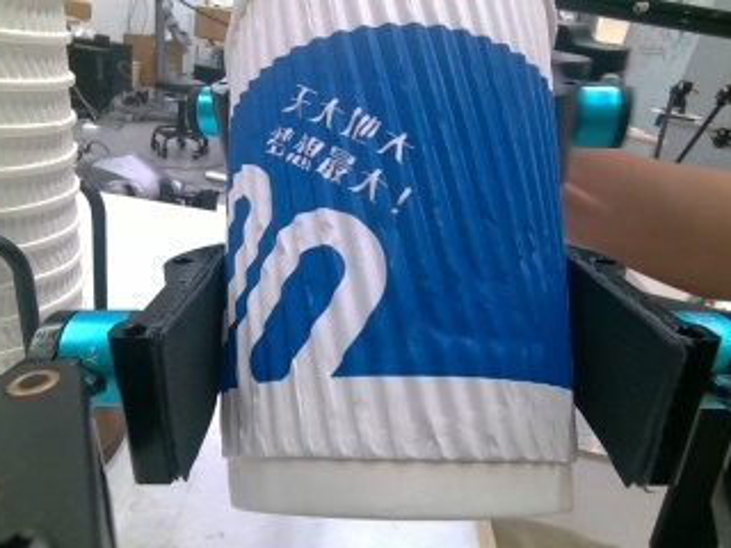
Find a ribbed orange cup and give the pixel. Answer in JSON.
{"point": null}
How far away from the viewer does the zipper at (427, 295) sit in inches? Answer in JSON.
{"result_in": null}
